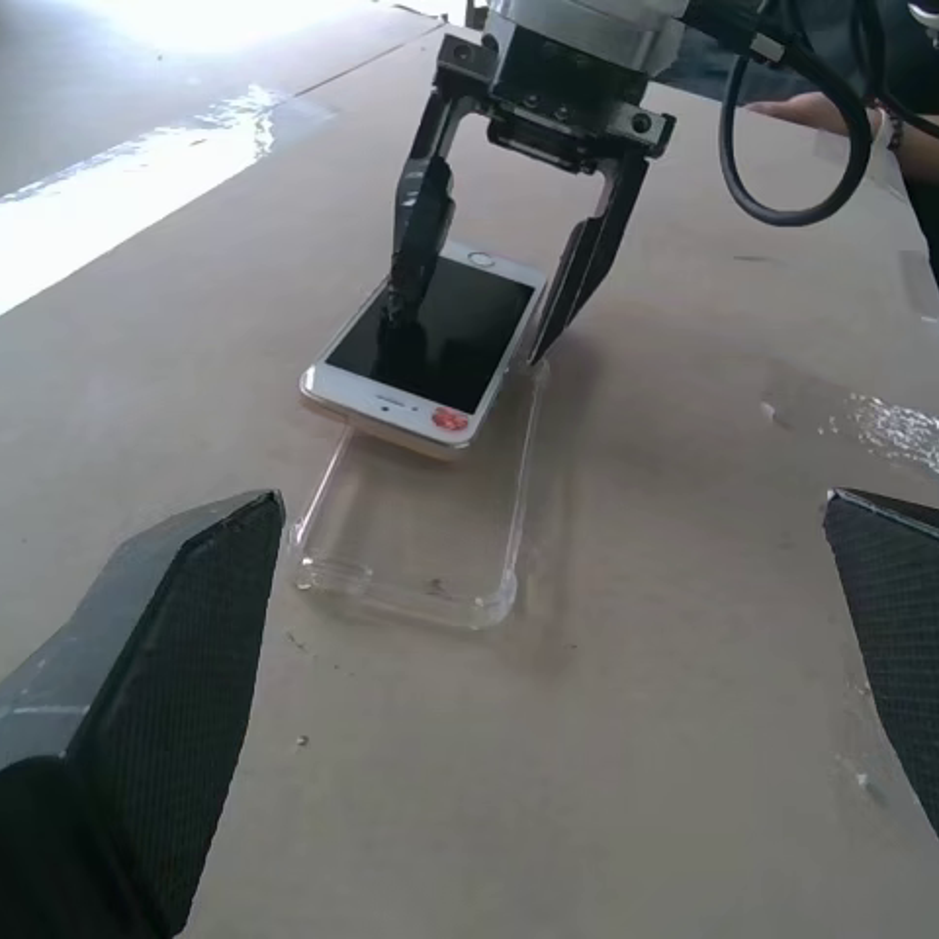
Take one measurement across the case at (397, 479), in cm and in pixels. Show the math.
True size ≈ 6.0 cm
Opposite edges: (326, 469), (525, 499)
Size in the image = √((525 − 326)² + (499 − 469)²) = 201 px
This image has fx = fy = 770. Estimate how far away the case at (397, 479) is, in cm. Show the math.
Depth = focal length × true size / size in the image = 770 × 6.0 / 201 = 23.0 cm
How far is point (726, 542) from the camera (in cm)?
23.8
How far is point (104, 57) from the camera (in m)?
0.437
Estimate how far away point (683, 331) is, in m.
0.333
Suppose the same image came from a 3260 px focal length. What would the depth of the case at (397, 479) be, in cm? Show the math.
Depth = focal length × true size / size in the image = 3260 × 6.0 / 201 = 97.3 cm
